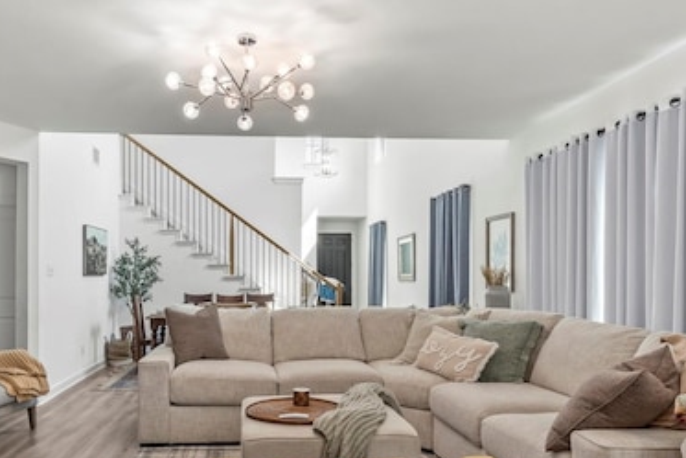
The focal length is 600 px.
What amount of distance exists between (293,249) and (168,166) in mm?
2358

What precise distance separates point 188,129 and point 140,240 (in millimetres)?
3662

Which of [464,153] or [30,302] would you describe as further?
[464,153]

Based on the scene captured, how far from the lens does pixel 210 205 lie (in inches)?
354

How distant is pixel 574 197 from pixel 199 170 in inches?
248

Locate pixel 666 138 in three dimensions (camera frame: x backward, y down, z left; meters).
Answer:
(-3.82, -0.51, -1.88)

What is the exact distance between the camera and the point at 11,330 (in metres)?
5.23

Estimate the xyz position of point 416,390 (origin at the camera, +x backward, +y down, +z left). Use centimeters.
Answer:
(-397, 109, -48)

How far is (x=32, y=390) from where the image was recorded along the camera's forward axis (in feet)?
13.2

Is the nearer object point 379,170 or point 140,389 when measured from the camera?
point 140,389

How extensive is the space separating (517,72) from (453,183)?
3.19 metres

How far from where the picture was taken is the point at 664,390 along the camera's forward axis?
93.0 inches

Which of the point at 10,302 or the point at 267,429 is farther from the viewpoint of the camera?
the point at 10,302

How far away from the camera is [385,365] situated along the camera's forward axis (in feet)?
14.9

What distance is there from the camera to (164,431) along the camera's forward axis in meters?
3.83

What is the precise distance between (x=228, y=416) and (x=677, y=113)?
332cm

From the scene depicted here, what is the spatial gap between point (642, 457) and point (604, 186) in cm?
270

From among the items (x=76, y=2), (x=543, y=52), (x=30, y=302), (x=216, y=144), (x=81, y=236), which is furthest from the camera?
(x=216, y=144)

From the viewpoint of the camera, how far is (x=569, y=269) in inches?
188

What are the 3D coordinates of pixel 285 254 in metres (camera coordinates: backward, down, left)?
(-9.19, 0.41, 0.91)

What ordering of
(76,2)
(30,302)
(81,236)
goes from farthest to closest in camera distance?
1. (81,236)
2. (30,302)
3. (76,2)

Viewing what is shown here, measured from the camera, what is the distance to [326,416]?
283 centimetres

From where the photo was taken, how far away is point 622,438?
2254 mm
